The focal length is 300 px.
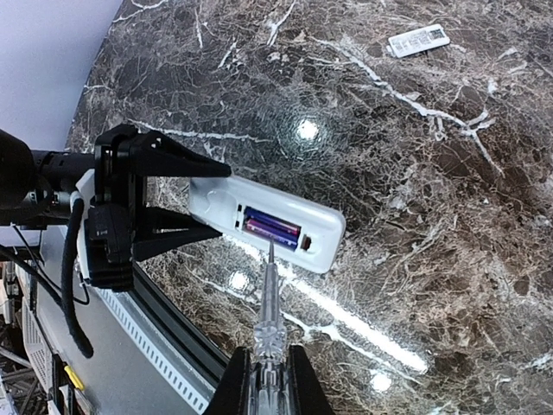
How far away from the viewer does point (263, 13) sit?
308mm

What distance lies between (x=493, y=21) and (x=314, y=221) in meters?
0.257

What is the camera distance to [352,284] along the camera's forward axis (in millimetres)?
253

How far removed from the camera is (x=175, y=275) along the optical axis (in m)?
0.365

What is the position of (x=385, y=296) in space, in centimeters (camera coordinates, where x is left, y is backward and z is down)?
(-10.2, -23.7, 7.7)

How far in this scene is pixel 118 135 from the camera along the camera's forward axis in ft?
0.625

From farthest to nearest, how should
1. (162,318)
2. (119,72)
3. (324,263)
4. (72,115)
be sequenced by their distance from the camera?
(72,115), (119,72), (162,318), (324,263)

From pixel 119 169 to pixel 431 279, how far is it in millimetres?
257

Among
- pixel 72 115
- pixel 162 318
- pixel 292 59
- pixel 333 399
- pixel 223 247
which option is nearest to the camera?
pixel 333 399

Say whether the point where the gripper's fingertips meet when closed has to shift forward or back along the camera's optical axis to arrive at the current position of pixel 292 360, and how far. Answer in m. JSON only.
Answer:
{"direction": "back", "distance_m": 0.017}

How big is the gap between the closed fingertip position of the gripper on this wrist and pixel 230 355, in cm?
26.1

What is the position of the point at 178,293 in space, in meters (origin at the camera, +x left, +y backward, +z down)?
(0.117, -0.362, 0.110)

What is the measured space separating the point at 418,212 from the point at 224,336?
250 mm

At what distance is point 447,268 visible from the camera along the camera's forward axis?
8.32 inches

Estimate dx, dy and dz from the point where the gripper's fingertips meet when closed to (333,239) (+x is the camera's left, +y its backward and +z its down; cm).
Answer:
(-4.4, -10.4, -3.0)

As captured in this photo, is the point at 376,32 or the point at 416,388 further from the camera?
the point at 376,32

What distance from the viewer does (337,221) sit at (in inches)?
7.68

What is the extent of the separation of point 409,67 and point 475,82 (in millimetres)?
62

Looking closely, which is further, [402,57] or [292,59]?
[292,59]

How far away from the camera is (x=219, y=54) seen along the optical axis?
1.111 feet

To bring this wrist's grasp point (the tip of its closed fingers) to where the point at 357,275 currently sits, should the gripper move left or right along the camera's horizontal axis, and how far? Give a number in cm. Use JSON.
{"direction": "right", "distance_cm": 7.9}

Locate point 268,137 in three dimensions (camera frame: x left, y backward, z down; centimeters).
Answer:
(0.0, -30.0, -7.3)

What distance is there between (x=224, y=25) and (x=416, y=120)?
10.75 inches

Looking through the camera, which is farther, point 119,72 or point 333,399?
point 119,72

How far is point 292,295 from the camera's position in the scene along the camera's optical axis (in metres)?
0.282

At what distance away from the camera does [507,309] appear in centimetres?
18.1

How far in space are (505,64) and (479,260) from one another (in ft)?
0.571
